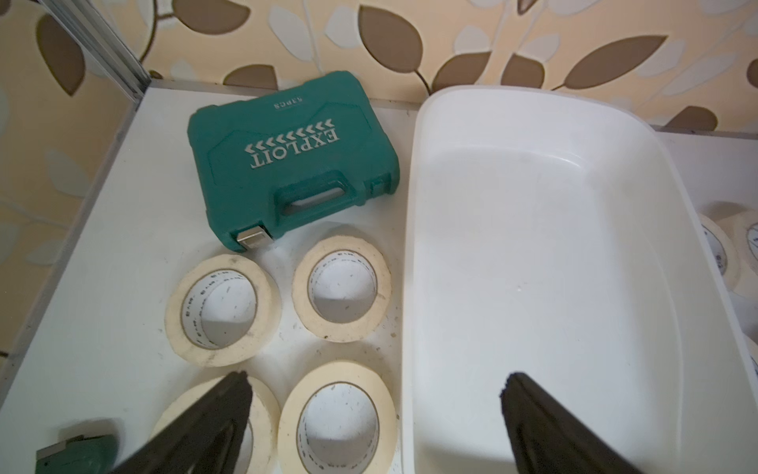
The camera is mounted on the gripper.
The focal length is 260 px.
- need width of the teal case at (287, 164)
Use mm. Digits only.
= 237
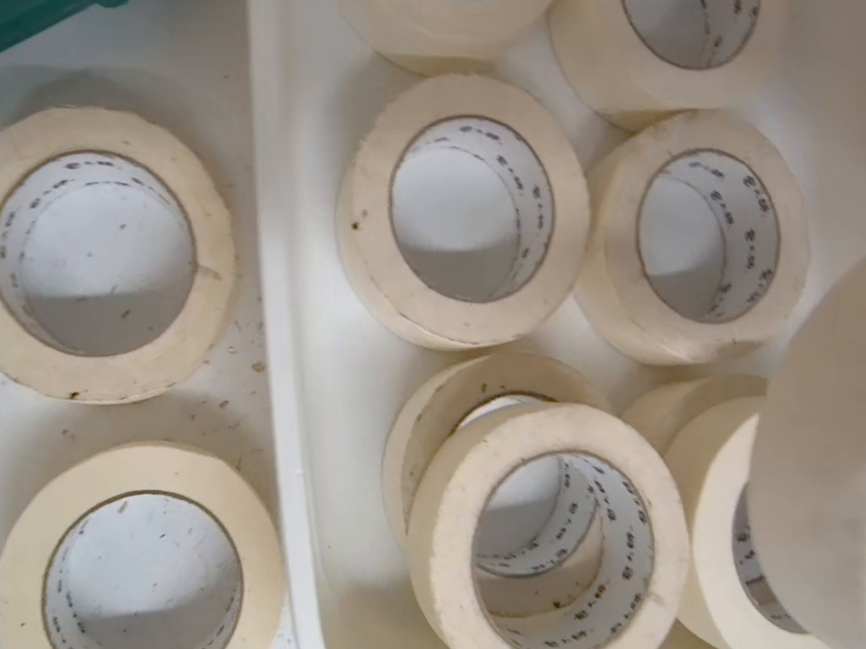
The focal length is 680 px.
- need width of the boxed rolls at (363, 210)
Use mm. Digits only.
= 117
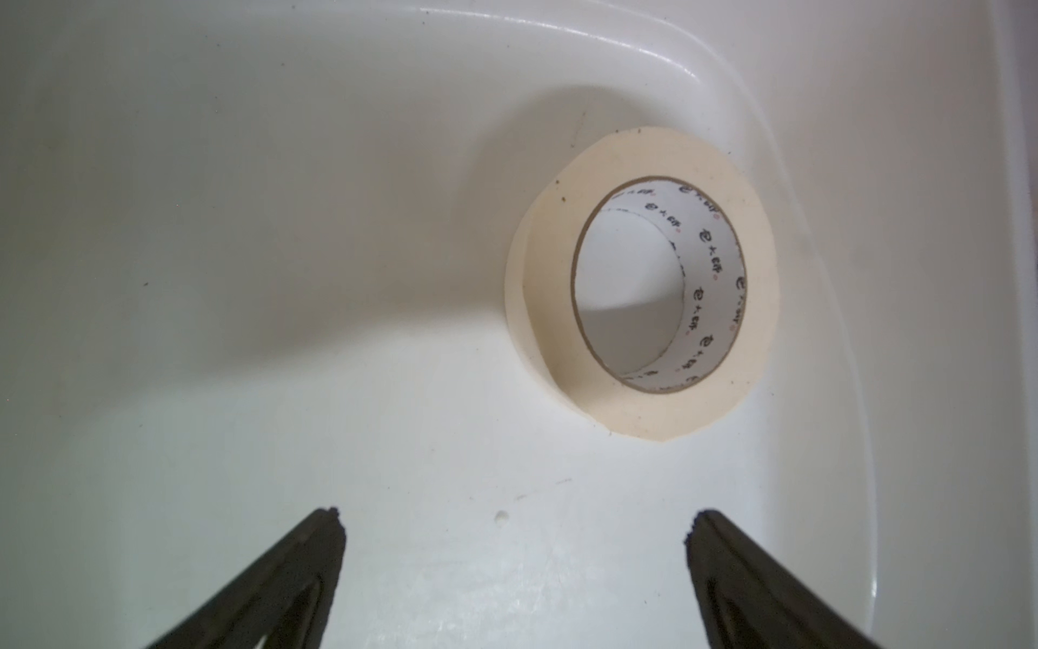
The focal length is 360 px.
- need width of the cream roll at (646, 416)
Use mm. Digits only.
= 116
